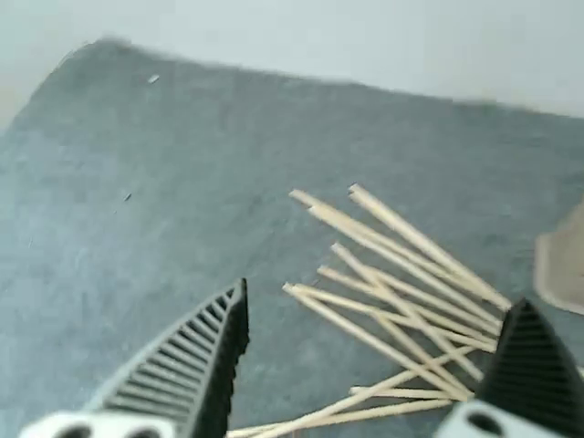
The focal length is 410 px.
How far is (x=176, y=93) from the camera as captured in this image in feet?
1.580

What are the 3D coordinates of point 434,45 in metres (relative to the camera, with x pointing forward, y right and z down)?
(0.446, 0.155, -0.190)

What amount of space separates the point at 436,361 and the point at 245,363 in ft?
0.483

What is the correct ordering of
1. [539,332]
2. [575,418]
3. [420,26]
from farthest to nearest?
[420,26] > [539,332] > [575,418]

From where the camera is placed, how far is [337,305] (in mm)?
343

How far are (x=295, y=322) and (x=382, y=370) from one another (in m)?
0.077

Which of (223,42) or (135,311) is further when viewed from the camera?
(223,42)

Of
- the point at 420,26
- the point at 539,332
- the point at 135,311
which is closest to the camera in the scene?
the point at 539,332

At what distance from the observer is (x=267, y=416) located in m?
0.305

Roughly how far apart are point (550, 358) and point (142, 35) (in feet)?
1.882

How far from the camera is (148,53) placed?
1.688 ft

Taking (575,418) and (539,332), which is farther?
(539,332)

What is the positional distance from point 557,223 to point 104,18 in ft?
1.864

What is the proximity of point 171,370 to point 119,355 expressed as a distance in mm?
276

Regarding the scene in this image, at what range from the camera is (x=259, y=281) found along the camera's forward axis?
356mm

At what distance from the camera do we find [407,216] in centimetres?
38.3

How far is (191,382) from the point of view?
0.280ft

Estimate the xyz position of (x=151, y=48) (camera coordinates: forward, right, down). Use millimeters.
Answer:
(521, -176, -217)

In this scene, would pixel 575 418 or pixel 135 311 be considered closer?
pixel 575 418

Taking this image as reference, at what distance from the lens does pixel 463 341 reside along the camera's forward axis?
1.062ft

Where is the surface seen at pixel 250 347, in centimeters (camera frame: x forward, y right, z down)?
(32.9, -3.2, 10.1)

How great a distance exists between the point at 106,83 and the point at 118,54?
0.050 meters

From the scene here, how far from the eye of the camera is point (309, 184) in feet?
1.336
